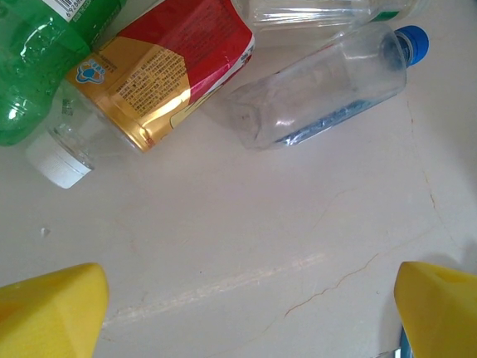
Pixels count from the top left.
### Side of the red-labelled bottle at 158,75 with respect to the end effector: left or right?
left

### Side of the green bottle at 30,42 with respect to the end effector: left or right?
left

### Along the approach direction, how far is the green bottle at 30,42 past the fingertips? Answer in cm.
approximately 8.3cm

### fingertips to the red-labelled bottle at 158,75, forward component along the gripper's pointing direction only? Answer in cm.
approximately 9.2cm

